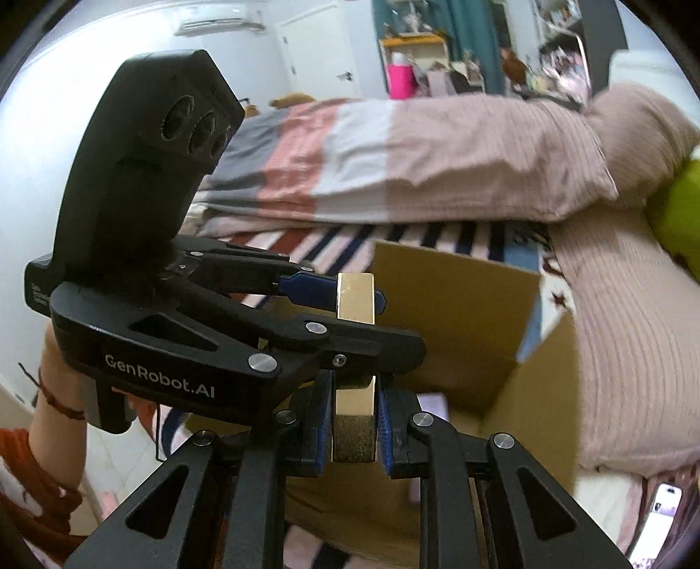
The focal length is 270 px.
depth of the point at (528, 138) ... 31.5 centimetres.
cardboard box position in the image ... (455, 315)
